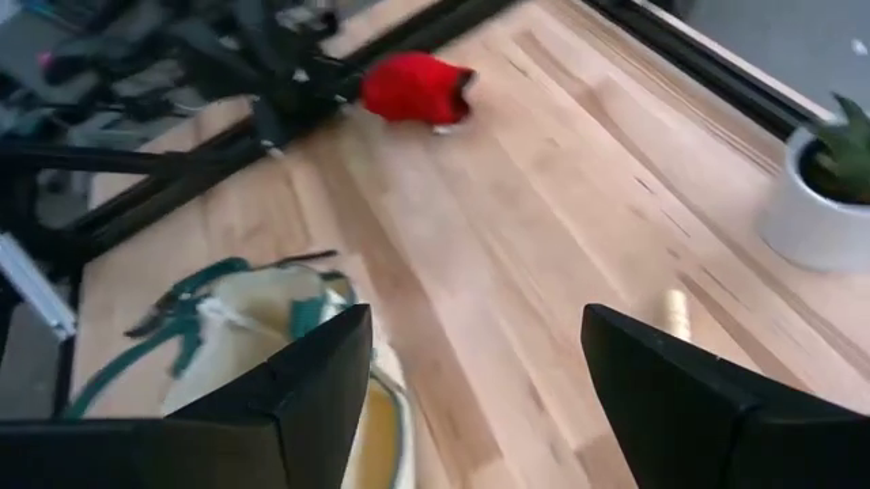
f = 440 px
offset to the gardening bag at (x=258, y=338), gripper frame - left by 13.1 centimeters, down by 10.2 centimeters, forward by 14.9 centimeters
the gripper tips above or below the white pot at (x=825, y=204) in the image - below
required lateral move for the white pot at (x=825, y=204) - right
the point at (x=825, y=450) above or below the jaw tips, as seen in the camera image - below
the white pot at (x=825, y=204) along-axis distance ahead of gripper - 15.6 centimeters
